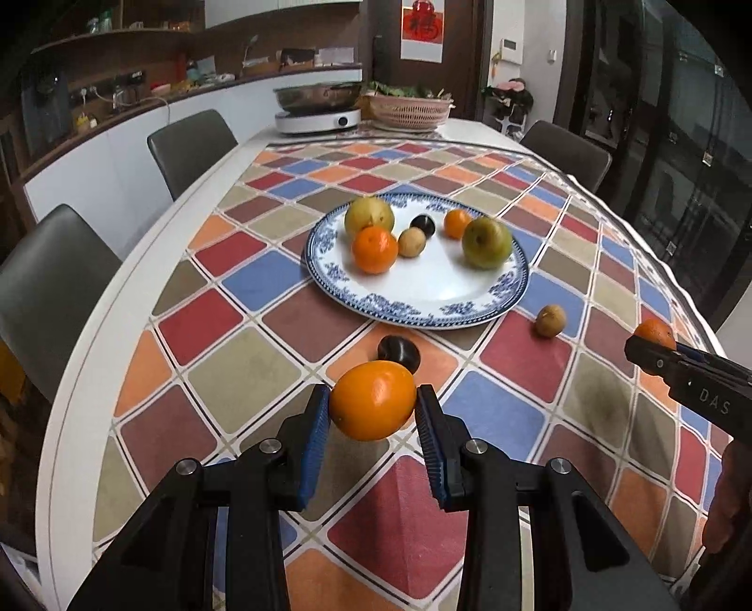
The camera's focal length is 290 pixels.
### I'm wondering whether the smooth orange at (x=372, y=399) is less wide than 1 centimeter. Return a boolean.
False

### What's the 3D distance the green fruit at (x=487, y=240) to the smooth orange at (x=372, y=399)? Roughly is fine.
Approximately 19 centimeters

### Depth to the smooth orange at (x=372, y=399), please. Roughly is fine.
Approximately 10 centimeters

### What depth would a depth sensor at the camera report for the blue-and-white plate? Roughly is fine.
Approximately 24 centimeters

